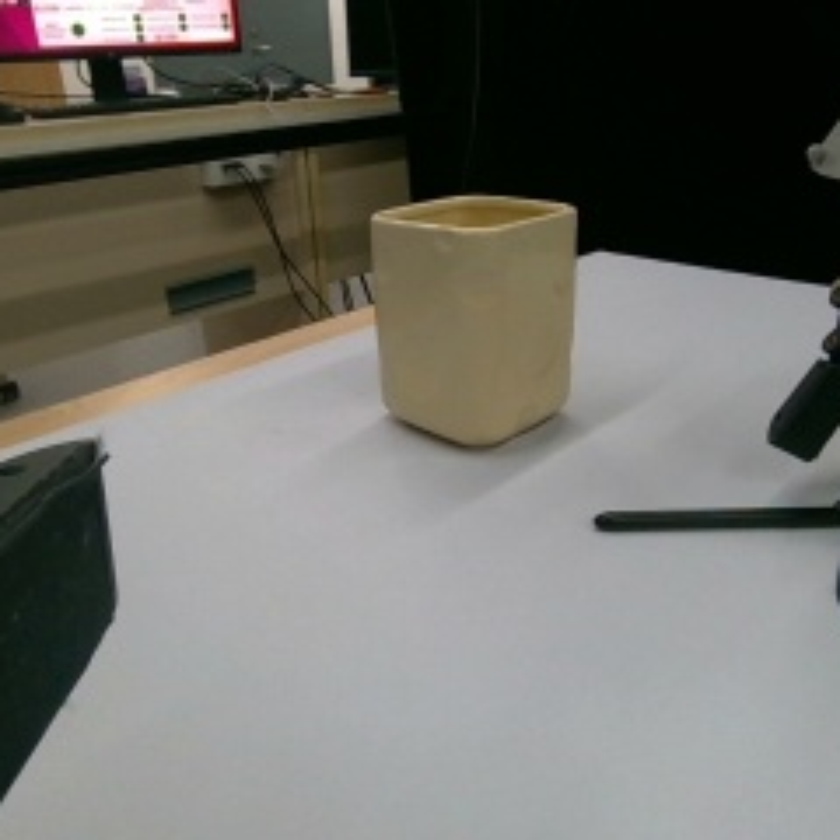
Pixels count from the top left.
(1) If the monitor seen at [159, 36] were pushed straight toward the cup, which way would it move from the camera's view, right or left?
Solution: right
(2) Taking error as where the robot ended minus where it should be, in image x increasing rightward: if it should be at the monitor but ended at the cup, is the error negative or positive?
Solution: positive
